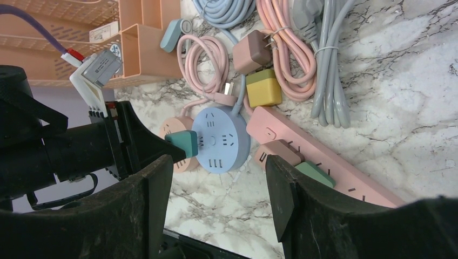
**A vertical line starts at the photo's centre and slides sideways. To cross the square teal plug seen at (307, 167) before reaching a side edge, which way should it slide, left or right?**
Right.

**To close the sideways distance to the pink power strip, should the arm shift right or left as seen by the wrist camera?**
Right.

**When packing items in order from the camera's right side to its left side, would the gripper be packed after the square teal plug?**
Yes.

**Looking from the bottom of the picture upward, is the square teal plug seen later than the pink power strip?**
No.

